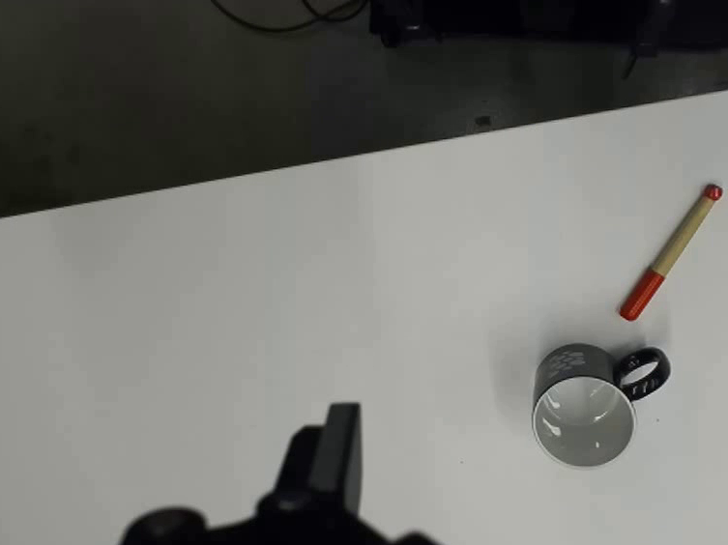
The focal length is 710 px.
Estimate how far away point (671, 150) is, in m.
0.62
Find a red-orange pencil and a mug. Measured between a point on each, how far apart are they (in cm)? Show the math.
Red-orange pencil: at (649, 283), depth ≈ 64.5 cm
Mug: at (585, 421), depth ≈ 66.7 cm
Gap in the image plane ≈ 13.9 cm
Depth gap = 66.7 - 64.5 = 2.2 cm
Distance = √(gap in the image plane² + depth gap²) = √(13.9² + 2.2²) = 14.1 cm
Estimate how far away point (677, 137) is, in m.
0.62
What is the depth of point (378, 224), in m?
0.69
